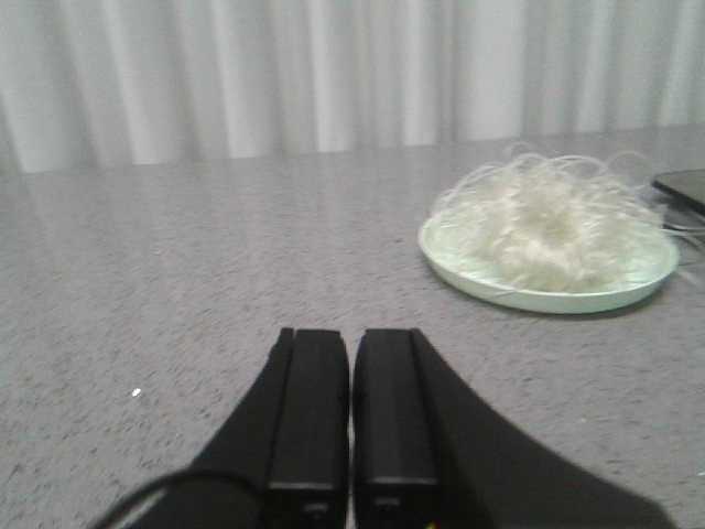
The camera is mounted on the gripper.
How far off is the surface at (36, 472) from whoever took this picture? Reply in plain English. Around 0.255 metres.
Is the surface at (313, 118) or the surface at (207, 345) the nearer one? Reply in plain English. The surface at (207, 345) is nearer the lens.
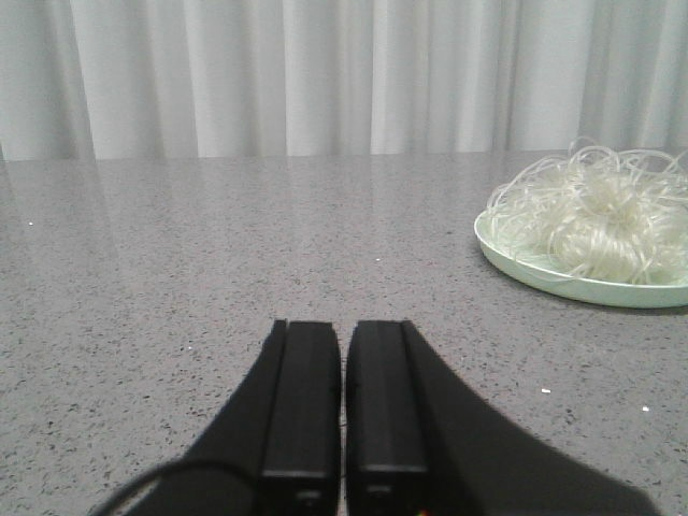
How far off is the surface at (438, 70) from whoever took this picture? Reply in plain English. Around 0.778 metres.
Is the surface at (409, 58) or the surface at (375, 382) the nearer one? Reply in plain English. The surface at (375, 382) is nearer the lens.
